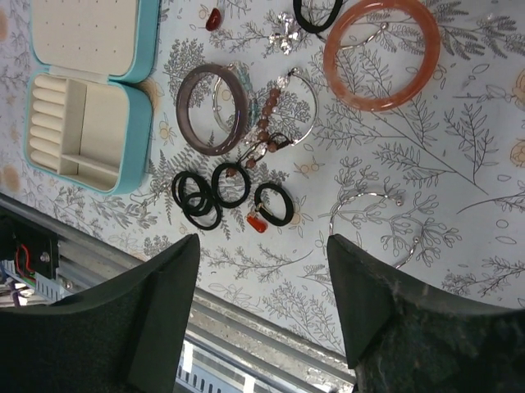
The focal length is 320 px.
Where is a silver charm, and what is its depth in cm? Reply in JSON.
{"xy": [283, 38], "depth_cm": 24.8}
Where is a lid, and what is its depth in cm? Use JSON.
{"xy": [83, 34], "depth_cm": 30.6}
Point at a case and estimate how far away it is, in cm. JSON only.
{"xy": [88, 123], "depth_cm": 34.8}
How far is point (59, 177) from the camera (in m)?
0.342
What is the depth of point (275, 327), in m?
0.305
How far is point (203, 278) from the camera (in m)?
0.333
